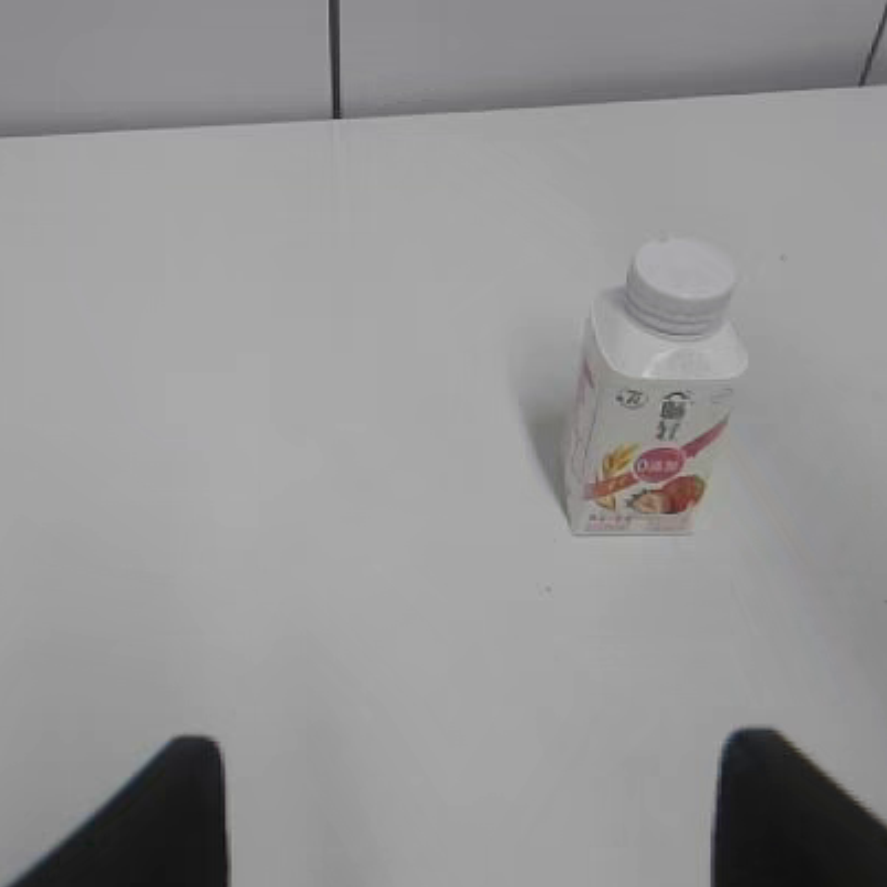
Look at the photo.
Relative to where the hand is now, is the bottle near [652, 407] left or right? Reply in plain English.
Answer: Relative to the end effector, the bottle near [652, 407] falls on the right.
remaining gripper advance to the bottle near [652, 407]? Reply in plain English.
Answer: In the pointing direction, the distance still to close between the jaws and the bottle near [652, 407] is 27.9 cm.
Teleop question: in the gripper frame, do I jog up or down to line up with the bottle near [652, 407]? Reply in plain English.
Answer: For pointing at the bottle near [652, 407], the required vertical shift in the tool frame is down.
